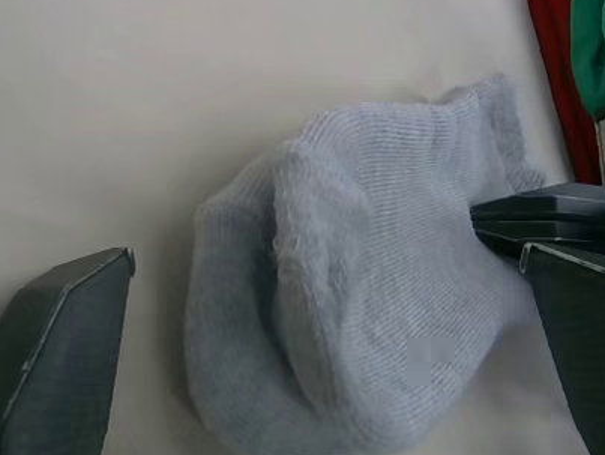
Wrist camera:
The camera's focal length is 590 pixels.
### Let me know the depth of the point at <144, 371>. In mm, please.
about 93 mm

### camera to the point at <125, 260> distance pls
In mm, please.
about 87 mm

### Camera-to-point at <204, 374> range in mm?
about 95 mm

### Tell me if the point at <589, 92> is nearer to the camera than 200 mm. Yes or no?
no

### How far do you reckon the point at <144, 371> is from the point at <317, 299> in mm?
about 30 mm

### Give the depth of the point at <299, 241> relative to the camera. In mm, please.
about 94 mm

